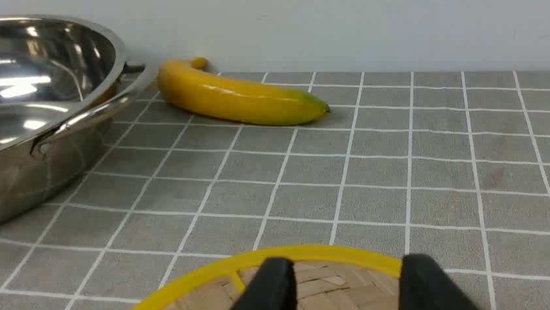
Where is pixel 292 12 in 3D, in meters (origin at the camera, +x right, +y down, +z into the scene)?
(0.016, -0.131, 0.546)

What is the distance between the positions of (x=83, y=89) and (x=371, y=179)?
26.8 centimetres

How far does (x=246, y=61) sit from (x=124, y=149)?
0.161 m

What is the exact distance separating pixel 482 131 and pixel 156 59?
1.075 ft

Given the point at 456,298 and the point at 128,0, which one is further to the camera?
the point at 128,0

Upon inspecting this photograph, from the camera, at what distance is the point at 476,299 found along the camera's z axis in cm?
31.6

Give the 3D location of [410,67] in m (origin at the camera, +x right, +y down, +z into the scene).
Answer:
(0.129, -0.083, 0.555)

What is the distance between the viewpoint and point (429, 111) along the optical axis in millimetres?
489

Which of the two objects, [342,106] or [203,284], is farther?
[342,106]

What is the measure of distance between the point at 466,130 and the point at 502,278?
15.9 cm

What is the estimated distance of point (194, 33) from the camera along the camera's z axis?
579 mm

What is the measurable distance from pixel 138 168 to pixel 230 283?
155 mm

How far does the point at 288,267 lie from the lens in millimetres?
111

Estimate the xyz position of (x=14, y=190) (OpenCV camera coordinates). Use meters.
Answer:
(-0.164, 0.022, 0.394)

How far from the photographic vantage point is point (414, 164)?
428 millimetres

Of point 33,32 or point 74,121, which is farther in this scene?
point 33,32

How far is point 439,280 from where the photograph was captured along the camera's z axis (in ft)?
0.330

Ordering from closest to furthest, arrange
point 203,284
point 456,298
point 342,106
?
1. point 456,298
2. point 203,284
3. point 342,106

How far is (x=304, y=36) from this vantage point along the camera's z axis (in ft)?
1.831

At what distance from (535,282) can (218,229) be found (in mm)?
194

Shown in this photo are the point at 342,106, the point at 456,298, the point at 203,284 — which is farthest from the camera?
the point at 342,106

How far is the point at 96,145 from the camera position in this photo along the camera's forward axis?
1.475 feet

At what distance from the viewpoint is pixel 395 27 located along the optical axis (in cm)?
53.4
